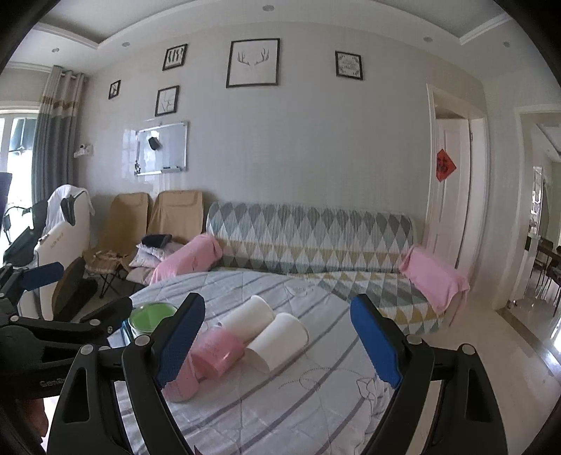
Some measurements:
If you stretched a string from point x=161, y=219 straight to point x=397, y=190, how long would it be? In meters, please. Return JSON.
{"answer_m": 1.98}
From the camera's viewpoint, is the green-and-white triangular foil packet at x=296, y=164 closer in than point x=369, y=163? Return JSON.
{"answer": null}
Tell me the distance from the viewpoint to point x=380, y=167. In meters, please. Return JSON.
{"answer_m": 1.50}
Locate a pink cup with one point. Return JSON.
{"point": [217, 350]}
